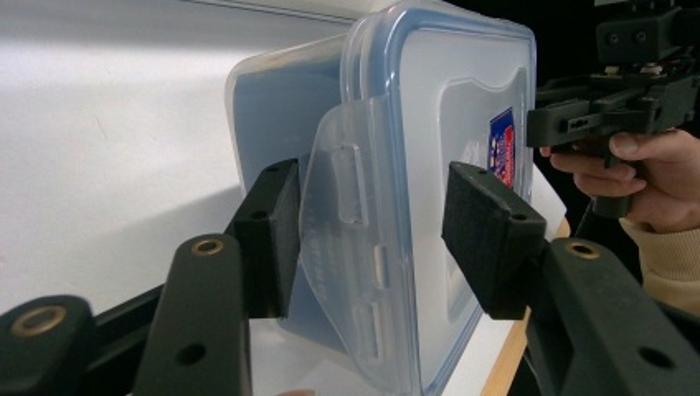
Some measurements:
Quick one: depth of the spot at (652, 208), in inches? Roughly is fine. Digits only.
10
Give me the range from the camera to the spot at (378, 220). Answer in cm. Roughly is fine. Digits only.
10
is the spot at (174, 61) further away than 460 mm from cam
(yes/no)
no
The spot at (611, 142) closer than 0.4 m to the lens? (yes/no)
yes
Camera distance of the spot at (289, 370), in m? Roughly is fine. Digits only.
0.15
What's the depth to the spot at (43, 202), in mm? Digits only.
127
